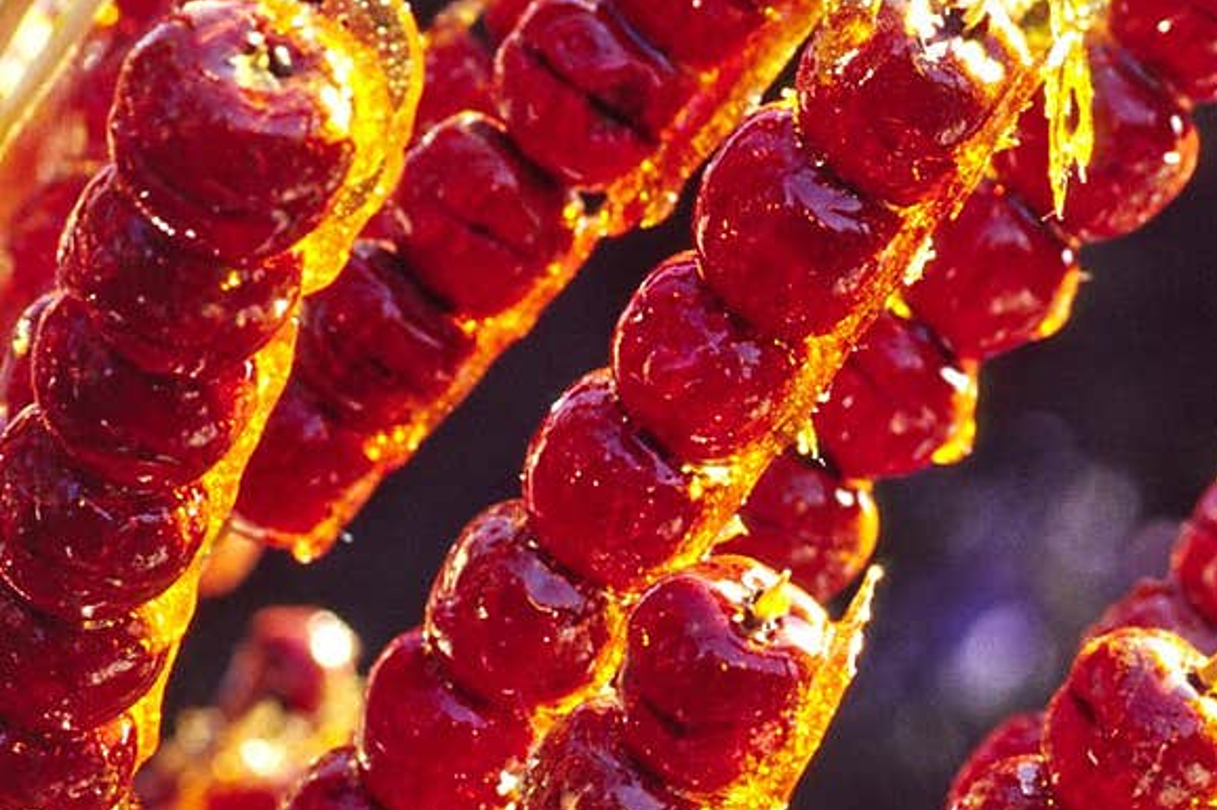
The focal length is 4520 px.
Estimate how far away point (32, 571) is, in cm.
51.5
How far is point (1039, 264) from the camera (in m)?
0.60
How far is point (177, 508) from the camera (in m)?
0.52
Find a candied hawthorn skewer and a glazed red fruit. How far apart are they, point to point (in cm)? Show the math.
Candied hawthorn skewer: pixel (580, 554), depth: about 55.5 cm
Glazed red fruit: pixel (232, 127), depth: about 47.9 cm
Gap across the image: about 5.4 cm
Depth gap = 55.5 - 47.9 = 7.6 cm
Distance = sqrt(gap across the image^2 + depth gap^2) = sqrt(5.4^2 + 7.6^2) = 9.3 cm
